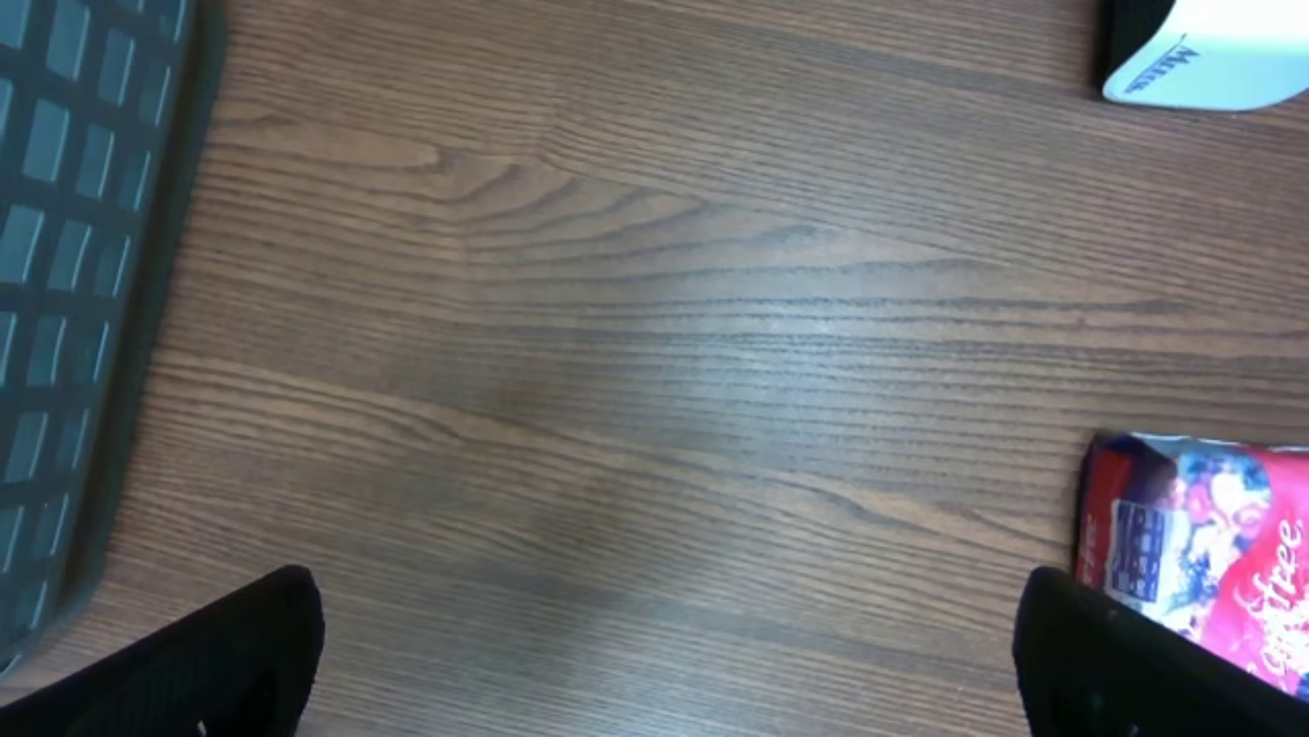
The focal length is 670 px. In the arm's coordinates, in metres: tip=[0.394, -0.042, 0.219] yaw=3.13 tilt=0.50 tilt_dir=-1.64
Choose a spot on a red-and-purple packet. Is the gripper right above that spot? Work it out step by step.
Red-and-purple packet: at (1193, 535)
Spot straight below the gripper: (640, 459)
Gap right in the picture: about 0.221 m
Gap up in the picture: about -0.024 m
Picture right, in the arm's axes = (cos(yaw), sin(yaw)) = (cos(3.13), sin(3.13)) = (-1.000, 0.012)
Picture up, in the arm's axes = (-sin(yaw), cos(yaw)) = (-0.012, -1.000)
Move = gap right * picture right + gap up * picture up = 0.221 * (-1.000, 0.012) + (-0.024) * (-0.012, -1.000) = (-0.221, 0.027) m
New position = tip + move = (0.394, -0.042) + (-0.221, 0.027) = (0.173, -0.015) m
Distance to move = sqrt((-0.221)^2 + 0.027^2) = 0.223 m
Lined up (within 0.02 m)? 0.223 >= 0.02, so no
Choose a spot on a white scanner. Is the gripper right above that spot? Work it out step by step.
White scanner: at (1207, 54)
Spot straight below the gripper: (640, 459)
Gap right in the picture: about 0.241 m
Gap up in the picture: about 0.178 m
Picture right, in the arm's axes = (cos(yaw), sin(yaw)) = (cos(3.13), sin(3.13)) = (-1.000, 0.012)
Picture up, in the arm's axes = (-sin(yaw), cos(yaw)) = (-0.012, -1.000)
Move = gap right * picture right + gap up * picture up = 0.241 * (-1.000, 0.012) + 0.178 * (-0.012, -1.000) = (-0.243, -0.175) m
New position = tip + move = (0.394, -0.042) + (-0.243, -0.175) = (0.151, -0.217) m
Distance to move = sqrt((-0.243)^2 + (-0.175)^2) = 0.299 m
Lined up (within 0.02 m)? 0.299 >= 0.02, so no
